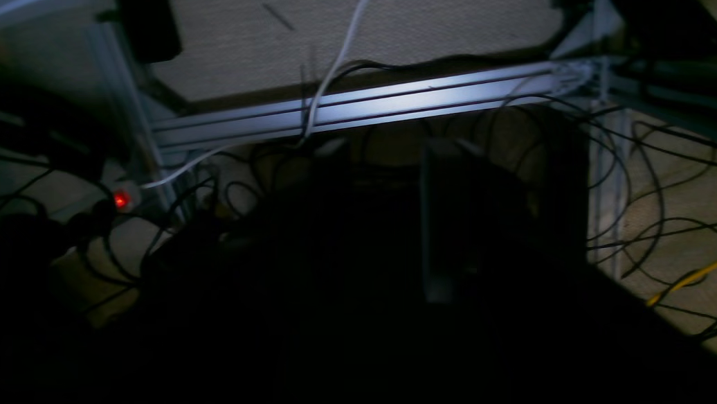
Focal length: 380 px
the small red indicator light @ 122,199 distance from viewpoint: 68 centimetres.
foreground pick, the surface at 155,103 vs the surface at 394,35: The surface at 394,35.
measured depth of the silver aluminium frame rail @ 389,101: 62 centimetres.
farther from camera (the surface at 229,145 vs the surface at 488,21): The surface at 229,145.
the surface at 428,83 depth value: 59 centimetres.
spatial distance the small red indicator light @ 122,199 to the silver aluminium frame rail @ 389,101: 48 centimetres.
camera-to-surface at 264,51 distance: 66 centimetres.
